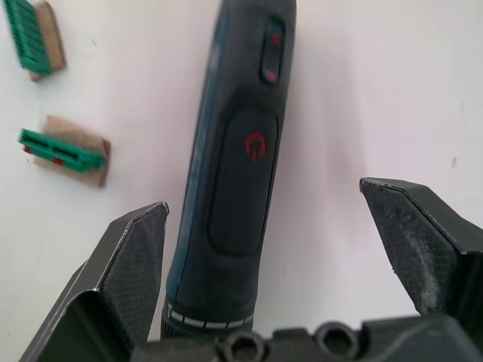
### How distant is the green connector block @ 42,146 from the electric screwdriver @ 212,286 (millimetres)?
111 millimetres

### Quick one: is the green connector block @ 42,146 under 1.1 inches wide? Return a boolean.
True

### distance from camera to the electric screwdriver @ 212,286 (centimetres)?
10 centimetres

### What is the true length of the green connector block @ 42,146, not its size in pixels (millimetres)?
42 millimetres

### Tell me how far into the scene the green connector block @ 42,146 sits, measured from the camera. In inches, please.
6 inches

